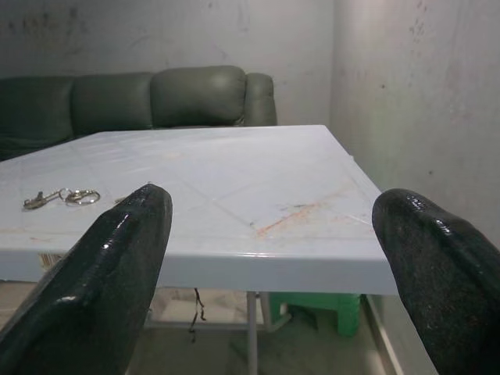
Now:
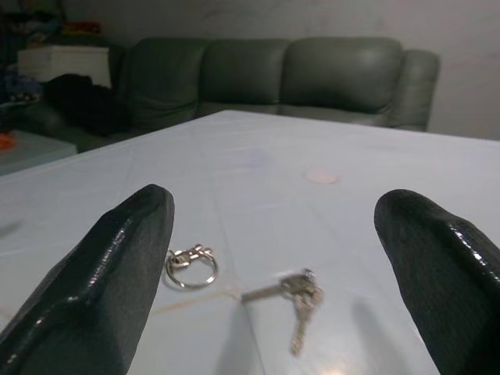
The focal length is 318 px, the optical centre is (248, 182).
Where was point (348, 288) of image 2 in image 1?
[174, 189]
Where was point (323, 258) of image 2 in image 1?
[163, 183]
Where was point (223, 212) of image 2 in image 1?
[102, 178]
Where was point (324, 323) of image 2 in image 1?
hidden
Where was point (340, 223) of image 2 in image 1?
[177, 171]
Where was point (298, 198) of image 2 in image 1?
[154, 166]
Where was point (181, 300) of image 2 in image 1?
[80, 207]
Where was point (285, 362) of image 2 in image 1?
hidden
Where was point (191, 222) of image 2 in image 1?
[80, 184]
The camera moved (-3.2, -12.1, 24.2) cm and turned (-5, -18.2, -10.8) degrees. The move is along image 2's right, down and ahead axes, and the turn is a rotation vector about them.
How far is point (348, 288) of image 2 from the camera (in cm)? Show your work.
Match in image 1: (174, 189)
Lens distortion: small
Corrected for the turn = (174, 189) rotated by (5, 18.2, 10.8) degrees = (278, 157)
Shift in y = 157 - 288 = -131 px
Pixels from centre = 157 - 182 = -25 px
Depth = (focal length * move down - pixels from centre * move ahead) / shift = (318 * (-12.1) - (-25) * 24.2) / (-131) = (-3847.8 - (-605)) / (-131) = -3242.8 / (-131) = 24.8 cm
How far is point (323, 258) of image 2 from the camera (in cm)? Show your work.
Match in image 1: (163, 183)
Lens distortion: small
Corrected for the turn = (163, 183) rotated by (5, 18.2, 10.8) degrees = (269, 149)
Shift in y = 149 - 258 = -109 px
Pixels from centre = 149 - 182 = -33 px
Depth = (focal length * move down - pixels from centre * move ahead) / shift = (318 * (-12.1) - (-33) * 24.2) / (-109) = (-3847.8 - (-798.6)) / (-109) = -3049.2 / (-109) = 28.0 cm
